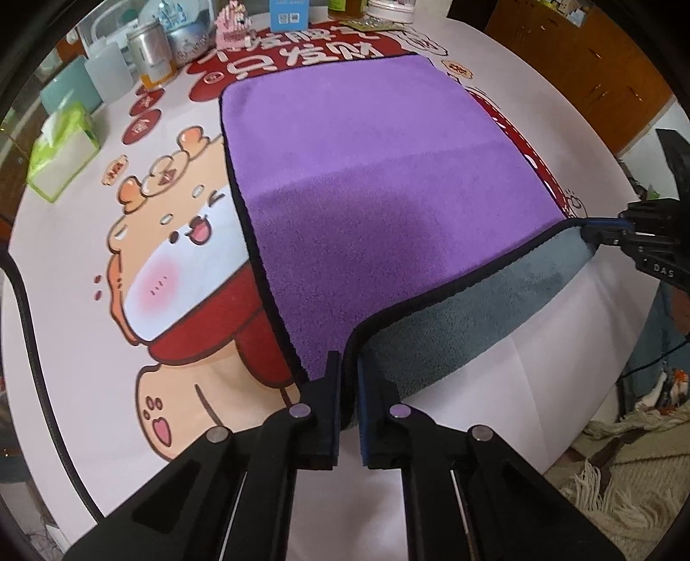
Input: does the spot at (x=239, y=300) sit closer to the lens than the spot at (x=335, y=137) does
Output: yes
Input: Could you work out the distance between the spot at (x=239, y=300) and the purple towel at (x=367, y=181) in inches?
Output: 4.6
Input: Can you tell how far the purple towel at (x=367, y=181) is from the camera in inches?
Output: 7.0
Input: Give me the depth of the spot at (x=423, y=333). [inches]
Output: 5.5
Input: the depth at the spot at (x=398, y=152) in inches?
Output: 7.4
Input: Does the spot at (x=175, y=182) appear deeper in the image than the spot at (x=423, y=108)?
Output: no
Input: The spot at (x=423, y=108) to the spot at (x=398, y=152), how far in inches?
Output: 3.4
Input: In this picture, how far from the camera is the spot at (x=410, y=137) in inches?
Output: 7.7
